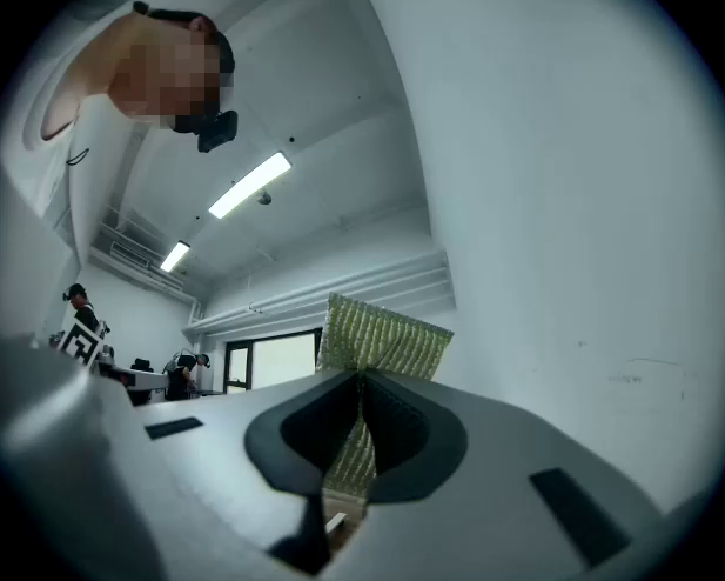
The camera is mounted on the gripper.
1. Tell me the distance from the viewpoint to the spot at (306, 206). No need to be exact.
2.4 m
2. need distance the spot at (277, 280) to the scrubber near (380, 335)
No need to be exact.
3.1 m
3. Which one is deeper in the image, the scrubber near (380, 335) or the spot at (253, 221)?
The spot at (253, 221)
